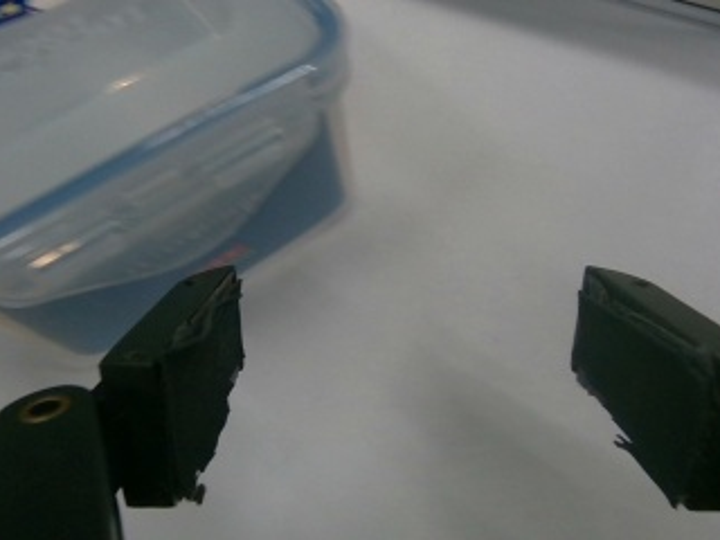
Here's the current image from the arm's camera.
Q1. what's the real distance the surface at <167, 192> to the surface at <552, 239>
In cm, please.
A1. Around 12.1cm

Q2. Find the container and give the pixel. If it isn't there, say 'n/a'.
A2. <102, 145>

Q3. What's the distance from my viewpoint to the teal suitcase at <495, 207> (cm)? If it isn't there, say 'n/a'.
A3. n/a

